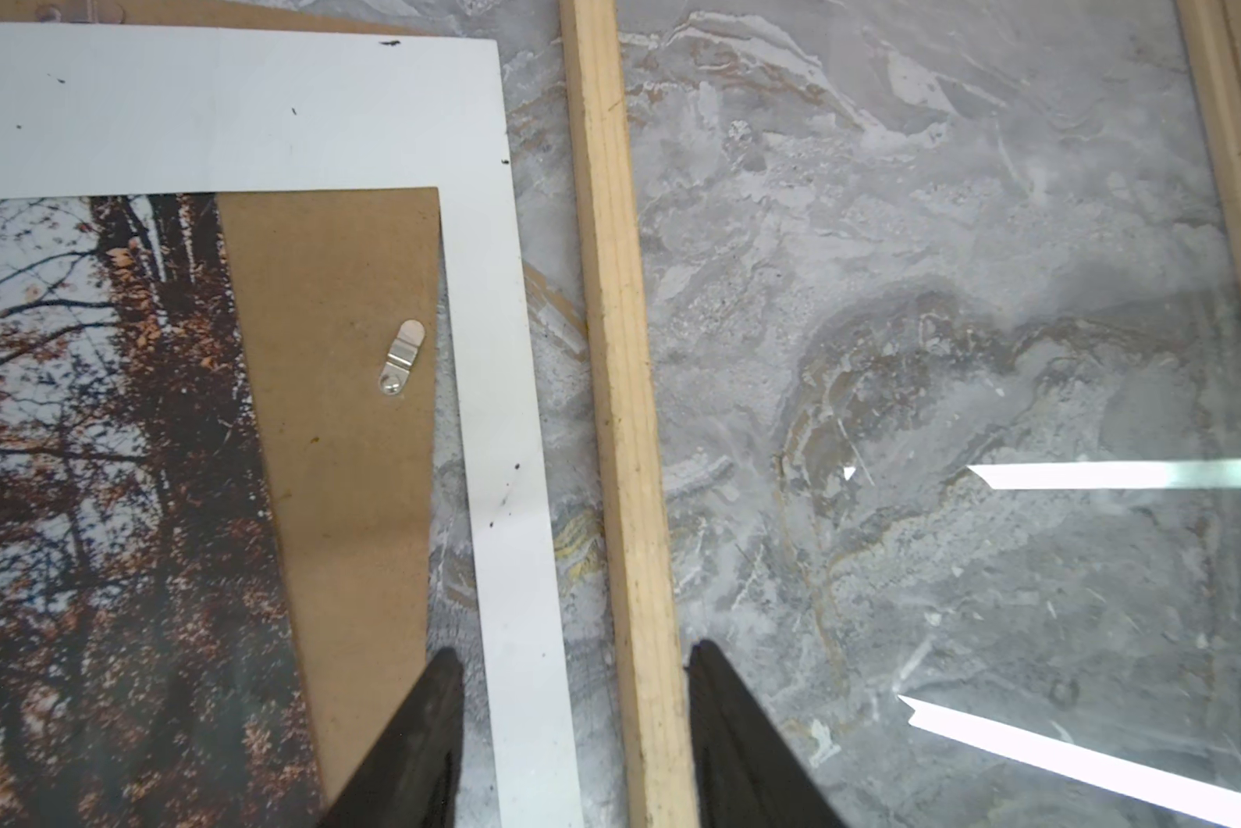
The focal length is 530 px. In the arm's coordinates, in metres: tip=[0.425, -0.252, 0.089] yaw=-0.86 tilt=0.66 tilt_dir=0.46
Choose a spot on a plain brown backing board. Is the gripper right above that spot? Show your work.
Plain brown backing board: at (332, 256)
Where the gripper would land: (525, 587)
Error right in the image ≈ -0.062 m
Error up in the image ≈ 0.096 m
Image right, in the arm's axes = (cos(yaw), sin(yaw)) = (cos(-0.86), sin(-0.86)) = (0.652, -0.758)
Image up, in the arm's axes = (-sin(yaw), cos(yaw)) = (0.758, 0.652)
Move = error right × image right + error up × image up = -0.062 × (0.652, -0.758) + 0.096 × (0.758, 0.652) = (0.032, 0.110) m
Target = tip + move = (0.425, -0.252) + (0.032, 0.110) = (0.457, -0.142) m
Length of the move = √(0.032² + 0.110²) = 0.115 m
Lined up (within 0.02 m)? 0.115 ≥ 0.02, so no
